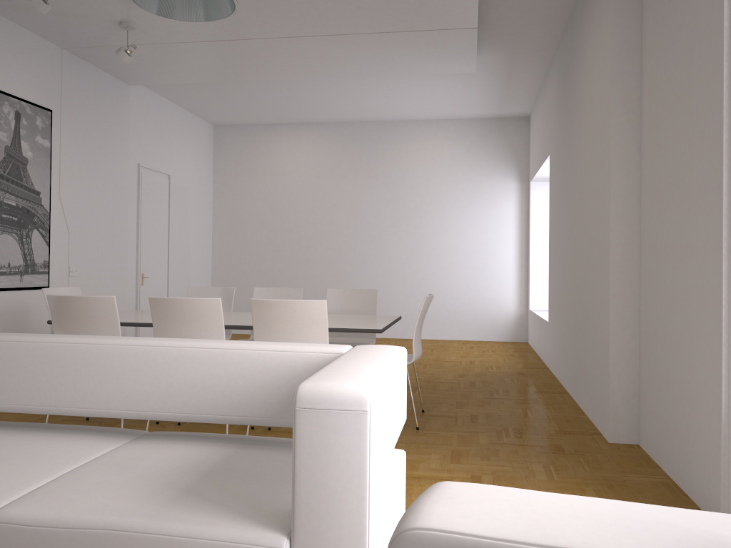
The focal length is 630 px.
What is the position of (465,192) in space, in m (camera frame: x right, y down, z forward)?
(1.57, -1.08, 9.99)

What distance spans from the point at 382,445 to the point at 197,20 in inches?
88.2

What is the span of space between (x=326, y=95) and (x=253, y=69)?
1.85 m

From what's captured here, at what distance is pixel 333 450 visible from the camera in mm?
1405

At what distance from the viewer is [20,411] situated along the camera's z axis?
7.27 ft

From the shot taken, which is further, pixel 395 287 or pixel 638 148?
pixel 395 287

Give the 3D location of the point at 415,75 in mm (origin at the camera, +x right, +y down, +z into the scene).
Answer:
(619, -2284, 7790)

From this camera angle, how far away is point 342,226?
10298mm

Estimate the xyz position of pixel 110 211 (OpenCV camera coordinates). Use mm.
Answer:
(-2959, -571, 7339)

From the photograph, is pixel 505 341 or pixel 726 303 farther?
pixel 505 341

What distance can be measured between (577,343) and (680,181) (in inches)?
91.6

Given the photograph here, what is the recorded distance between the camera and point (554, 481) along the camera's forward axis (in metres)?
3.35

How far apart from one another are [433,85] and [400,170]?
2.12 meters

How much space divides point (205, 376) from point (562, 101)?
209 inches

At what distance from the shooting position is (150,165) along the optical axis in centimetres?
857

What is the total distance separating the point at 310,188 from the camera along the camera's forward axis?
409 inches

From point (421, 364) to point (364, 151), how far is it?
4172 mm

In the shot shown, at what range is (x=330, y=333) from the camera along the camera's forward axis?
5.76 metres

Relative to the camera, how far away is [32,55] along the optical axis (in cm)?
601

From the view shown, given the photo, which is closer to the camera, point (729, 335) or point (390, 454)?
point (390, 454)

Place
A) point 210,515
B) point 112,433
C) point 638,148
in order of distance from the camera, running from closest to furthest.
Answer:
1. point 210,515
2. point 112,433
3. point 638,148

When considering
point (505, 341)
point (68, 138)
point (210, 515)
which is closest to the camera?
point (210, 515)

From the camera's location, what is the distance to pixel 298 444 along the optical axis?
1422mm
